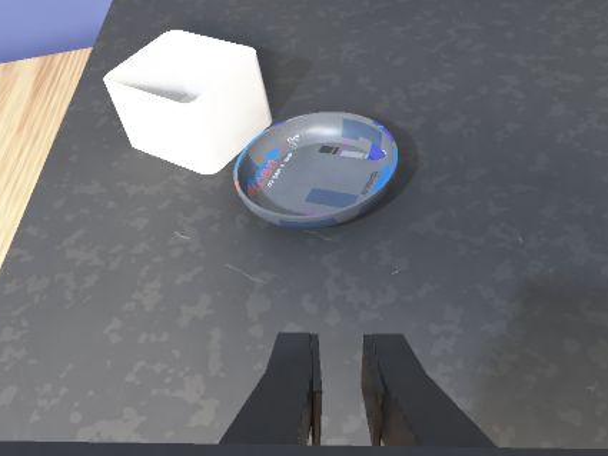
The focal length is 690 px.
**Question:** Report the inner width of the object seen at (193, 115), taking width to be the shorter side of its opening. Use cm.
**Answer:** About 5 centimeters

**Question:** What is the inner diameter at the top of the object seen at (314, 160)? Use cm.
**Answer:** About 8 centimeters

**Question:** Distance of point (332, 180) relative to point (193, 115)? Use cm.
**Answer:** About 8 centimeters

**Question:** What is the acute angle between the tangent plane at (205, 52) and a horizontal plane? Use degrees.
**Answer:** About 90 degrees

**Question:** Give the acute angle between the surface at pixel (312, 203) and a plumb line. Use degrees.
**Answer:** About 90 degrees

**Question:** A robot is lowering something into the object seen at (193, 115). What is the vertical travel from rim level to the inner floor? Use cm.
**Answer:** About 4 centimeters

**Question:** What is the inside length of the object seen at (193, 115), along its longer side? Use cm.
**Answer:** About 7 centimeters

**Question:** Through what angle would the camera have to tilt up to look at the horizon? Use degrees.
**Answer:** About 43 degrees

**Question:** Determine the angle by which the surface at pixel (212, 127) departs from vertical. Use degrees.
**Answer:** About 0 degrees

